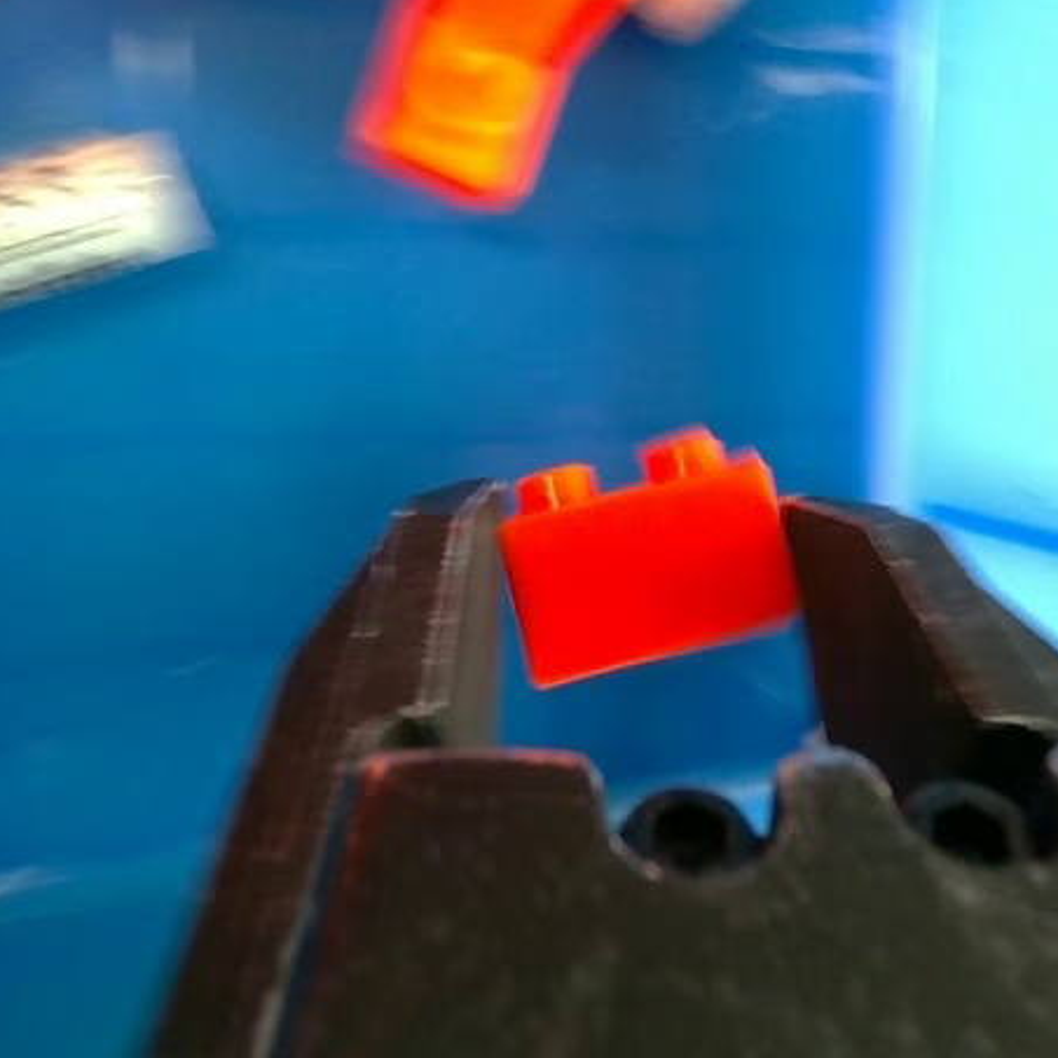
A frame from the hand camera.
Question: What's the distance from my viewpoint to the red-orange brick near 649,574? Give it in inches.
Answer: Its depth is about 4.3 in.

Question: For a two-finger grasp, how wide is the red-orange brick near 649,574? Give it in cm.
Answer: 2.0 cm or so.

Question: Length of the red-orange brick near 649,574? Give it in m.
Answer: 0.033 m or so.

